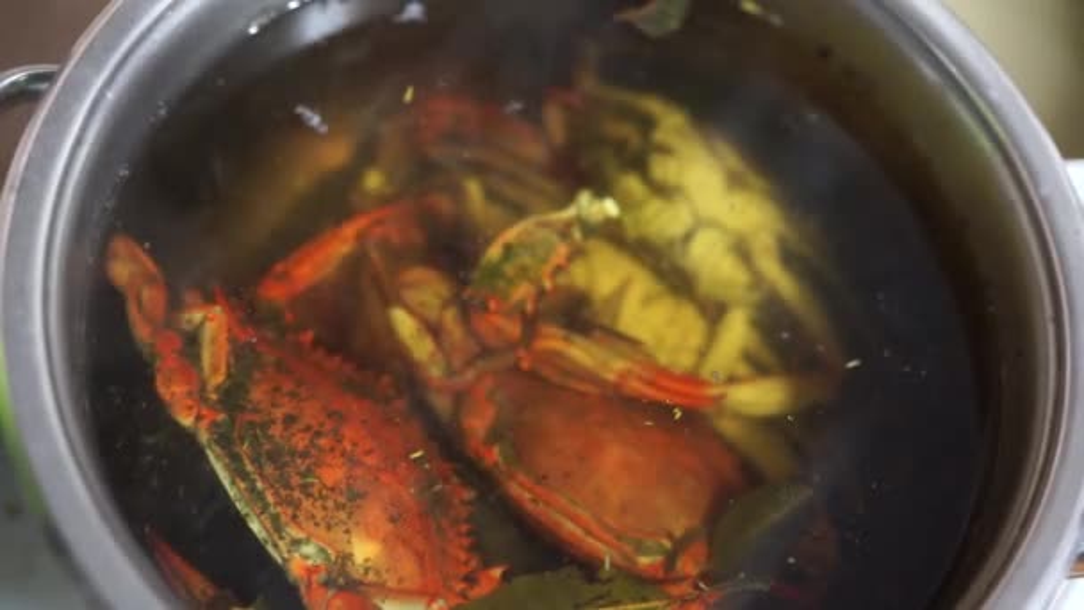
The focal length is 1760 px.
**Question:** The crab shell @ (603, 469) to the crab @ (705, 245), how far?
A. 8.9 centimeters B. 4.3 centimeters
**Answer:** A.

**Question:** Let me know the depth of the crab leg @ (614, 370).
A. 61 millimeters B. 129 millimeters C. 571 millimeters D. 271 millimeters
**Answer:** C.

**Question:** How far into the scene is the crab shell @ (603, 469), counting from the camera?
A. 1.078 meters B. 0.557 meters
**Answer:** B.

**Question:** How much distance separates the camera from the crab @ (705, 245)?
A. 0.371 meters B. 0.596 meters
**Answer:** B.

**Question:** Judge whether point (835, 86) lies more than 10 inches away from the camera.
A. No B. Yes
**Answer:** B.

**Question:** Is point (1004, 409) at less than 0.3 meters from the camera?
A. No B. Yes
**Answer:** A.

